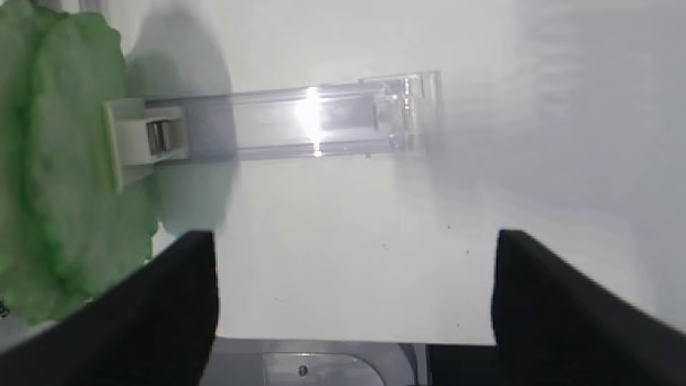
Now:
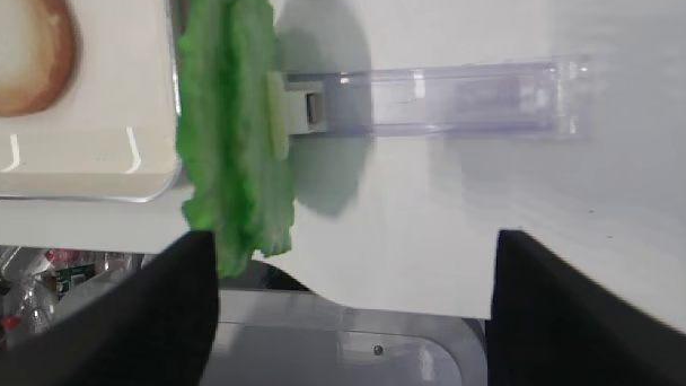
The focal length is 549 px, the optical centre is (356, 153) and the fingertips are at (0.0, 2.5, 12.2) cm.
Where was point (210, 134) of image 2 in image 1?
[1, 177]
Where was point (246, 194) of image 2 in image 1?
[48, 237]
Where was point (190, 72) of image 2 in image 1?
out of view
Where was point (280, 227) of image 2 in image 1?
[124, 264]
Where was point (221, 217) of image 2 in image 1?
[19, 261]
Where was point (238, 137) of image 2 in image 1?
[34, 177]
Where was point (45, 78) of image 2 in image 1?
out of view
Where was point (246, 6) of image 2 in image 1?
[63, 36]
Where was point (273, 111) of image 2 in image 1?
[109, 142]
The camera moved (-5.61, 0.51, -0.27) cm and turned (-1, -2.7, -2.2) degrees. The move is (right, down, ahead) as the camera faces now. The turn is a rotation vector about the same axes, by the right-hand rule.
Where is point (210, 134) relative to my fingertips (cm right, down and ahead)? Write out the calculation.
Same point in image 1: (1, 177)
Lens distortion: small
Without the rotation = (1, 177) rotated by (1, 2.7, 2.2) degrees = (36, 154)
Disparity in x = 36 − 210 = -174 px
Pixels from centre = 36 − 356 = -320 px
Depth = (focal length × move right − pixels from centre × move ahead) / disparity = (549 × (-5.61) − (-320) × (-0.27)) / (-174) = (-3079.89 − 86.4) / (-174) = -3166.29 / (-174) = 18.2 cm
Right of the camera = (x − centre x) × depth / focal length = (210 − 356) × 18.2 / 549 = -4.8 cm
Down from the camera = (y − centre y) × depth / focal length = (134 − 153) × 18.2 / 549 = -0.6 cm
Offset = (right, down, depth) − fingertips = (-4.8, -0.6, 18.2) − (0.0, 2.5, 12.2) = (-4.8, -3.1, 6.0) cm
Between the fingers? no
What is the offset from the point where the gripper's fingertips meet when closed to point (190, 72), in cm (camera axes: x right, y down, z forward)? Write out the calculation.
Same point in image 1: out of view, so can't triangulate
Estimated depth ≈ 17.6 cm
Right of the camera = (x − centre x) × depth / focal length = (190 − 356) × 17.6 / 549 = -5.3 cm
Down from the camera = (y − centre y) × depth / focal length = (72 − 153) × 17.6 / 549 = -2.6 cm
Offset = (right, down, depth) − fingertips = (-5.3, -2.6, 17.6) − (0.0, 2.5, 12.2) = (-5.3, -5.1, 5.4) cm
Between the fingers? no
